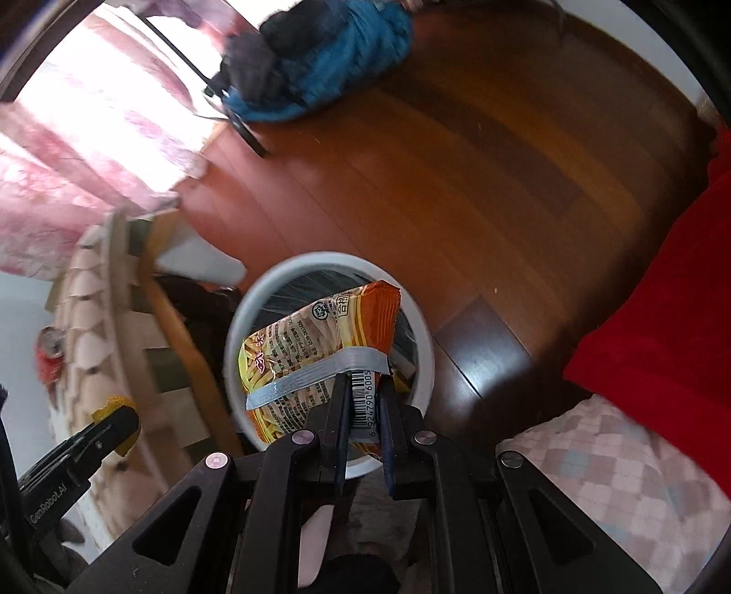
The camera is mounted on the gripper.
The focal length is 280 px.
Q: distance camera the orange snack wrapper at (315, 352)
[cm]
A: 11.9 centimetres
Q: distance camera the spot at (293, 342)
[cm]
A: 12.2 centimetres
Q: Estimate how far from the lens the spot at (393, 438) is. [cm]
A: 8.0 centimetres
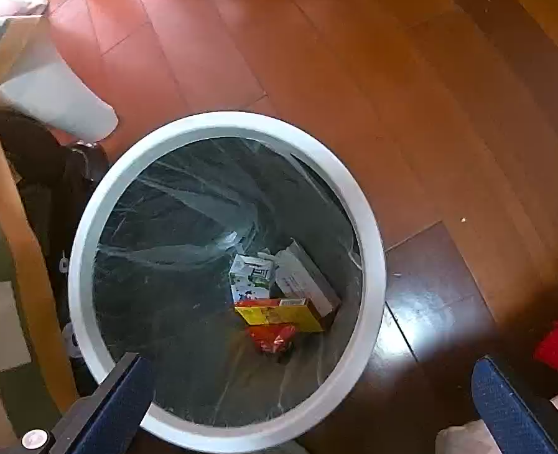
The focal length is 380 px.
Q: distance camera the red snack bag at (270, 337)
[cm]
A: 45.3 centimetres
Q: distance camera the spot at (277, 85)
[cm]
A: 57.4 centimetres
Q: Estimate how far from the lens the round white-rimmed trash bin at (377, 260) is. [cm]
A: 23.8 centimetres
